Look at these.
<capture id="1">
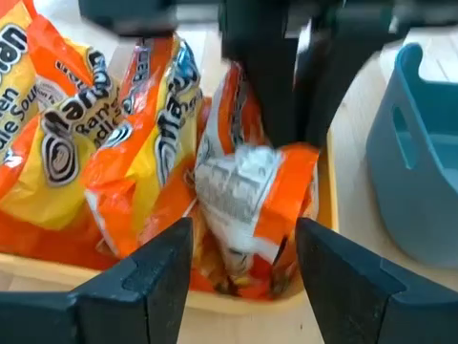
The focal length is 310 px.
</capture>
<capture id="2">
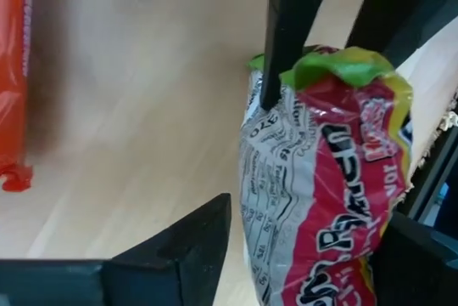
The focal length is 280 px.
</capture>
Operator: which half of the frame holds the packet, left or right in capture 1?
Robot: left
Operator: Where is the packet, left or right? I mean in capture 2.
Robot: right
